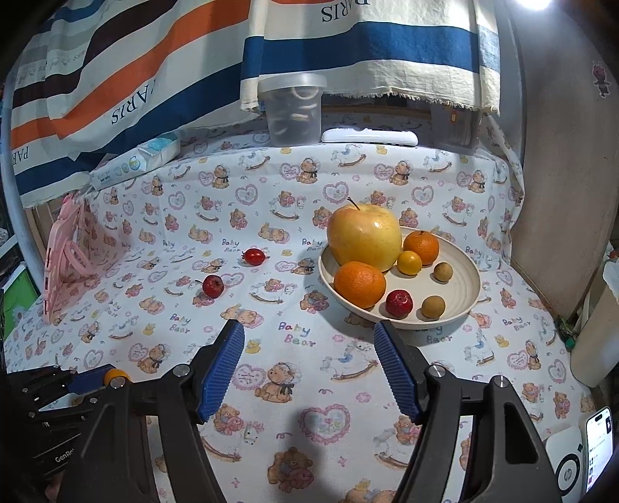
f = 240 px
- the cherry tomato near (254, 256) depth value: 0.312 m
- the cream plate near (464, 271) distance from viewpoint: 0.255 m
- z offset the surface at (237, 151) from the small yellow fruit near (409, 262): 0.072 m
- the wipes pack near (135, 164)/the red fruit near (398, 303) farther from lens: the wipes pack
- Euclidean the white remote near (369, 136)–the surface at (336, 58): 0.152 m
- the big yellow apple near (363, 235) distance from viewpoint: 0.241 m
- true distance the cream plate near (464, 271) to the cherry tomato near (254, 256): 0.276 m
